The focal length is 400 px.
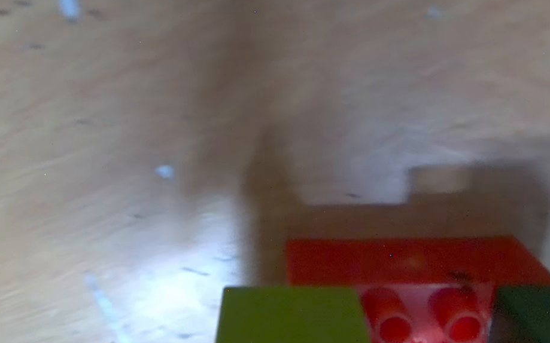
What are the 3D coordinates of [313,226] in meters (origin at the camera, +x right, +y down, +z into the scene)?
(0.010, 0.014, 0.113)

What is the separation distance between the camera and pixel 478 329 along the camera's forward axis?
0.322ft

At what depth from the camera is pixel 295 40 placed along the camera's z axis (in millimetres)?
94

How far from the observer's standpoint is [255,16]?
9.2cm

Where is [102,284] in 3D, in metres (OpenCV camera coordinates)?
(-0.052, 0.031, 0.117)

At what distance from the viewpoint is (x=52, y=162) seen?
0.103 metres

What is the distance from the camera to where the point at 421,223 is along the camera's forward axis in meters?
0.114

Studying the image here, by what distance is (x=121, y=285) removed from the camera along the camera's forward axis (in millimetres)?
118

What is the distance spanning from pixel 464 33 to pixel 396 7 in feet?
0.056

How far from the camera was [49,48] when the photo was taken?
0.092 metres

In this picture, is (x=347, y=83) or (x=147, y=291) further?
(x=147, y=291)

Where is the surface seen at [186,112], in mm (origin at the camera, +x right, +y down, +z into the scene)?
(-23, -14, 99)

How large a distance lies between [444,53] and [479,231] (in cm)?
4.7

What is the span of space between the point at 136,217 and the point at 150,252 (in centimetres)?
1.1

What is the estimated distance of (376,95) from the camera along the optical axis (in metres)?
0.100

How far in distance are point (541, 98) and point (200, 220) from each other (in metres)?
0.090

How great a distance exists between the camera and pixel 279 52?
9.5 centimetres

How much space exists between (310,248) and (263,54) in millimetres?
50

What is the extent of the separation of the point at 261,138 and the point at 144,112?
0.100ft

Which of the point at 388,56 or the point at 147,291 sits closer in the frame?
the point at 388,56
